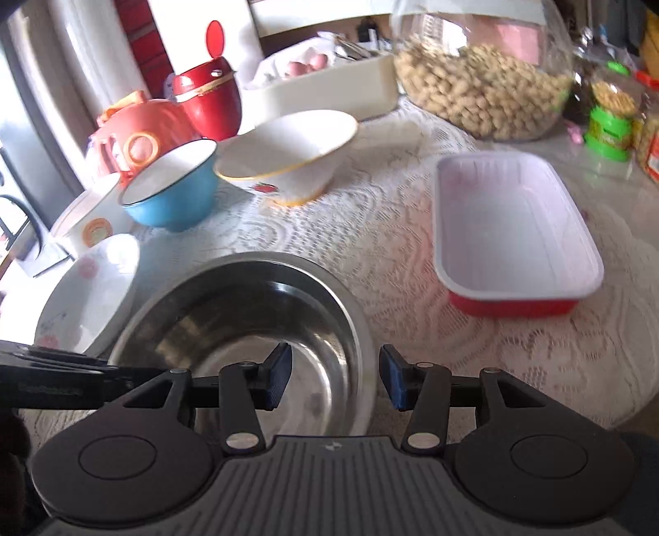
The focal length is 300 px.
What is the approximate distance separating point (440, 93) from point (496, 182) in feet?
0.491

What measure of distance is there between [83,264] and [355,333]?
37.6 centimetres

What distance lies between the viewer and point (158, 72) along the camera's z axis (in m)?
1.266

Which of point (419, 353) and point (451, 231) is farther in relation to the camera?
point (451, 231)

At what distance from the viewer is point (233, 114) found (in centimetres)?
111.0

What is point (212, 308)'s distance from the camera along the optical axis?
0.607 ft

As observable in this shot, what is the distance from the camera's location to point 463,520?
3.4 centimetres

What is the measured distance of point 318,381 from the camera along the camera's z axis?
0.533ft

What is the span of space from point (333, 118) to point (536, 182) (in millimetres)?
225

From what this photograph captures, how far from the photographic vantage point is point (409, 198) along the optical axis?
0.287 meters

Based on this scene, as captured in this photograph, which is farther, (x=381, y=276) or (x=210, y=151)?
(x=210, y=151)

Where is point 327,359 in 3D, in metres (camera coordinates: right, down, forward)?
(-0.003, 0.045, 0.164)

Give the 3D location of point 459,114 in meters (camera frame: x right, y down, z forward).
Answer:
(0.159, -0.206, 0.325)

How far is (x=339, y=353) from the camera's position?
158 millimetres

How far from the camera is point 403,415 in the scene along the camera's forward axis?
6.17 inches

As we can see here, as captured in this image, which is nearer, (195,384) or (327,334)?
(195,384)

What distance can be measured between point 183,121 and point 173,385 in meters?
0.495

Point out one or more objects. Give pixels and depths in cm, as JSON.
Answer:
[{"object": "red tray", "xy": [511, 231], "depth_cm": 22.8}]
